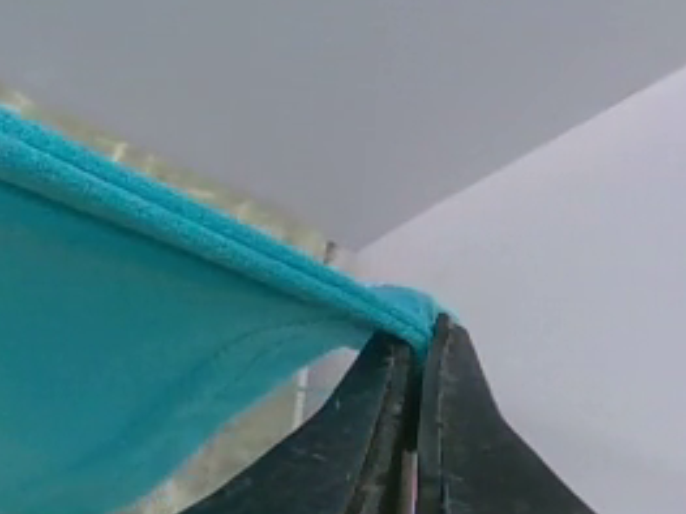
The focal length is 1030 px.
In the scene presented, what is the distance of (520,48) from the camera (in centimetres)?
58.2

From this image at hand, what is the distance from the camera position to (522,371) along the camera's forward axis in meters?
0.590

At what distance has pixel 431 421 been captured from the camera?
10.4 cm

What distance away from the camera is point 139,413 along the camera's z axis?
0.521ft

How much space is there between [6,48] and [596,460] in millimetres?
421

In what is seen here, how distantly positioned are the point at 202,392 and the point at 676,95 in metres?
0.478

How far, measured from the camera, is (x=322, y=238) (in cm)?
79.0

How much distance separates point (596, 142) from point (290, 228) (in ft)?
0.837

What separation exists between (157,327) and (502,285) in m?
0.502

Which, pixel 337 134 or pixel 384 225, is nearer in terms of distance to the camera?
pixel 337 134

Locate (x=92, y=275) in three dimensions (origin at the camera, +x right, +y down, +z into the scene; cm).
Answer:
(-3.2, 0.2, 13.9)

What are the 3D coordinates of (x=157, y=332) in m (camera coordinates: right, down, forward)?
(-0.026, 0.010, 0.148)

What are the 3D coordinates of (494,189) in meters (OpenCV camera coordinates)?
(0.102, -0.046, 0.681)

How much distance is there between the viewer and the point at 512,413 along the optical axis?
58.4 centimetres

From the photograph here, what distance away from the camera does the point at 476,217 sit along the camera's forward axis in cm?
68.6

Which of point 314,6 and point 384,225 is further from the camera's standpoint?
point 384,225

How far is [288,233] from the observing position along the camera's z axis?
2.525 ft

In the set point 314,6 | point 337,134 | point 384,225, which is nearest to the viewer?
point 314,6

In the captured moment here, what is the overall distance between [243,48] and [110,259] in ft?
1.619

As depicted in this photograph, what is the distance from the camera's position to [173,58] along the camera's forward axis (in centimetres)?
63.1

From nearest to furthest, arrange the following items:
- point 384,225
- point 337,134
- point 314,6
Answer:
point 314,6, point 337,134, point 384,225

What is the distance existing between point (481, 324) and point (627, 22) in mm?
204
